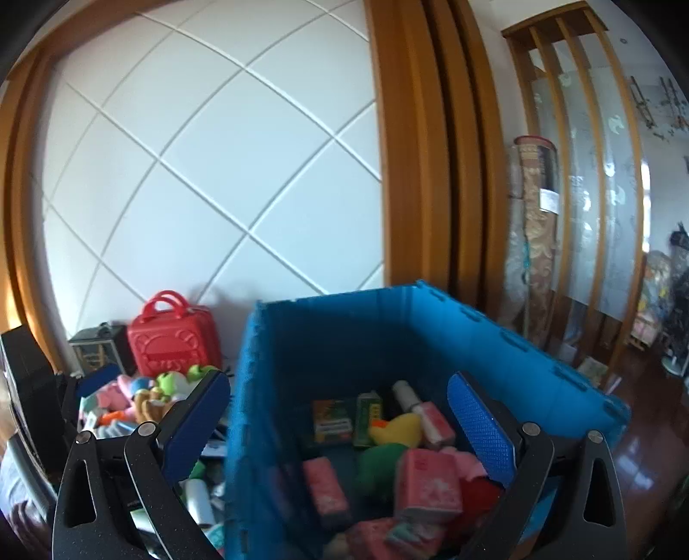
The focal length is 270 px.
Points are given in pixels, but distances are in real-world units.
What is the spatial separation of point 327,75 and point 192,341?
0.97m

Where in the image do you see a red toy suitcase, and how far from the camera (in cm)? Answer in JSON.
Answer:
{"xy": [172, 336], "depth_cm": 66.3}

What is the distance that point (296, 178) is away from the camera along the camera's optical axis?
790 mm

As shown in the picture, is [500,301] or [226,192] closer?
[226,192]

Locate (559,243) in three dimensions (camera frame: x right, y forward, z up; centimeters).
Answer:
(102.6, 90.8, 23.6)

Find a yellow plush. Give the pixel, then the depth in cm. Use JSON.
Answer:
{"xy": [398, 429], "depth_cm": 44.8}

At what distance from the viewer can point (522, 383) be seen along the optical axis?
314 millimetres

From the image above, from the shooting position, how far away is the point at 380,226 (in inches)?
35.43

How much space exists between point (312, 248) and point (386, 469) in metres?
0.69

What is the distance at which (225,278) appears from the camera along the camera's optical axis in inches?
32.66

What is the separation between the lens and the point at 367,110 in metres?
0.76

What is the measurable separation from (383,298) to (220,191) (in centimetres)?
60.0

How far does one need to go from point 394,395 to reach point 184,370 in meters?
0.62

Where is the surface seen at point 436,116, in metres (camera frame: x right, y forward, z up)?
(0.311, 0.668, 0.566)

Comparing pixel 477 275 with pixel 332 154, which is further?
pixel 477 275

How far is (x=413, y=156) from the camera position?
735mm

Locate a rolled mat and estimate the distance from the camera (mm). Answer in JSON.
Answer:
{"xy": [538, 224], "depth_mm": 859}

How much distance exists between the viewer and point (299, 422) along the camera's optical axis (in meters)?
0.58

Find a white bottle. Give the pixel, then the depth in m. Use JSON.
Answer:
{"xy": [407, 394], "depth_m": 0.619}

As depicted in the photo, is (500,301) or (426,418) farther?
(500,301)

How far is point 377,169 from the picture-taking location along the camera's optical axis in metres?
0.84

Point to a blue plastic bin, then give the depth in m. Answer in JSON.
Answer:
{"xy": [538, 358], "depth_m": 0.289}
